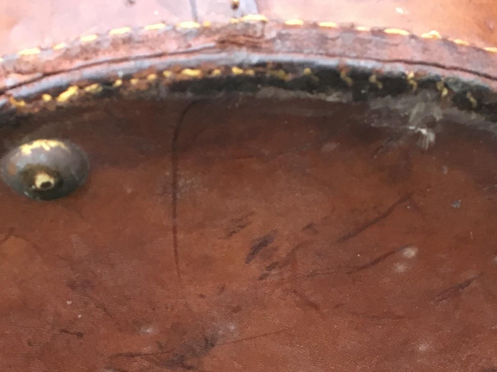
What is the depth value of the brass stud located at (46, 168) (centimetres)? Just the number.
39.0

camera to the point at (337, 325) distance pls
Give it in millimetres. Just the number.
441

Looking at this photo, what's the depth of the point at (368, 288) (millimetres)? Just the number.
431

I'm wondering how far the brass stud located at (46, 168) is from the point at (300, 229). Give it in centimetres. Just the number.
7.1

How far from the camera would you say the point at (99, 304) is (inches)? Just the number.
16.9

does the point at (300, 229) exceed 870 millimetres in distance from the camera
No

